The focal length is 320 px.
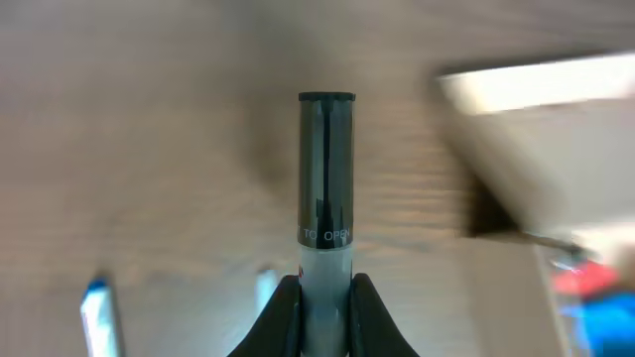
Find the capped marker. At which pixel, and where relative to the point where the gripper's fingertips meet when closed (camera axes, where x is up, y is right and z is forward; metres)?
(324, 170), offset (0.036, 0.002, -0.019)

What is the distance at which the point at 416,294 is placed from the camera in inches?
10.81

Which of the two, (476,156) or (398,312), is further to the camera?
(476,156)

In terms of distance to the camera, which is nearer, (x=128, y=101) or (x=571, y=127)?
(x=128, y=101)

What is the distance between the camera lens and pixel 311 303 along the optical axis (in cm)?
8.0

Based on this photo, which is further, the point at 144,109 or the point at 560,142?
the point at 560,142

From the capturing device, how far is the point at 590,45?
323mm

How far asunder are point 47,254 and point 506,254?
37.6 cm

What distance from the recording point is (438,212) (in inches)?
11.25

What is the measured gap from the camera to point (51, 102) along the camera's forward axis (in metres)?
0.270

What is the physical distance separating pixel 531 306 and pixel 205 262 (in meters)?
0.259

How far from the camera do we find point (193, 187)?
0.888 feet

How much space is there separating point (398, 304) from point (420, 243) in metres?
0.055

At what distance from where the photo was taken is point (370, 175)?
285 mm

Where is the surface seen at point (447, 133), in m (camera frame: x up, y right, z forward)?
(0.042, 0.118, 0.297)

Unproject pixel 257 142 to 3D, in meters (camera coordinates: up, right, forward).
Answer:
(0.032, -0.054, 0.281)

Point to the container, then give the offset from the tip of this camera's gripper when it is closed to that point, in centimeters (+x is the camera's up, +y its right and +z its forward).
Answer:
(535, 139), offset (7.2, 20.5, 20.8)

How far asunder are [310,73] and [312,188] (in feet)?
0.778

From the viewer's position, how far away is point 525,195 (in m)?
0.295
